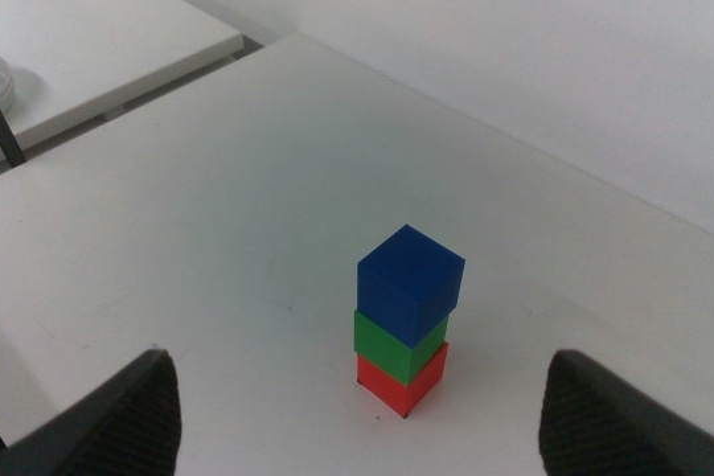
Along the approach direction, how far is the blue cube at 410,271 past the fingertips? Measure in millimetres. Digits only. 240
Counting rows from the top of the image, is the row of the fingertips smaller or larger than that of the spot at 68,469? Smaller.
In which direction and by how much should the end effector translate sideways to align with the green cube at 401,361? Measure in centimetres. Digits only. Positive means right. 4
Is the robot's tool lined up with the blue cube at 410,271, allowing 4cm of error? No.
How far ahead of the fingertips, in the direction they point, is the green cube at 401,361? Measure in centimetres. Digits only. 26
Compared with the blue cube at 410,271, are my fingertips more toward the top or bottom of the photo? Bottom.
